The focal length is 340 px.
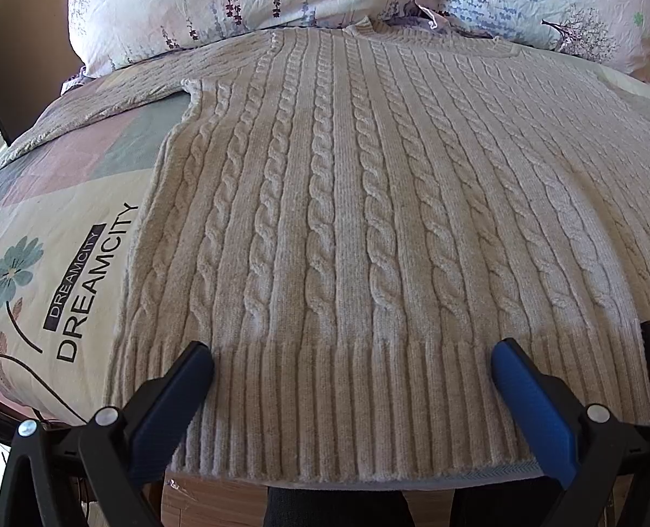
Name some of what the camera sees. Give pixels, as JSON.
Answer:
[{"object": "bedsheet", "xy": [56, 290]}, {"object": "beige cable-knit sweater", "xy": [355, 202]}]

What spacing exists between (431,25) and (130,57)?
0.44m

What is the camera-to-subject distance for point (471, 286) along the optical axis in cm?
12.2

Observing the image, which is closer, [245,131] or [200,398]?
[200,398]

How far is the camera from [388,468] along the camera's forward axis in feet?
0.29

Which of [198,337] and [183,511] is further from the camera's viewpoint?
[183,511]

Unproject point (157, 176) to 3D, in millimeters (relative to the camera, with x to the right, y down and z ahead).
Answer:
(-95, -48, 167)

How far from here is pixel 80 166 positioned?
0.22 metres

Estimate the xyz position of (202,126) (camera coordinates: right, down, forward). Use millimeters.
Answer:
(-81, -88, 194)

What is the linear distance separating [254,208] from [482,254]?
0.345 feet

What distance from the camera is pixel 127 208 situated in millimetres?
176

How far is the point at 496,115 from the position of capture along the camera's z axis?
0.685 ft

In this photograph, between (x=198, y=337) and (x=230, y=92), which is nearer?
(x=198, y=337)

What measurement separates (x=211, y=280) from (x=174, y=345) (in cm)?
3.1

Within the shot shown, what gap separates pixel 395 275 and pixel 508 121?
0.563ft

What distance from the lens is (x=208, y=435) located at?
0.318 ft

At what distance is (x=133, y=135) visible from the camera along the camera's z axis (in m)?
0.23

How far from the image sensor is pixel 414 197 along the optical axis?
0.499 ft
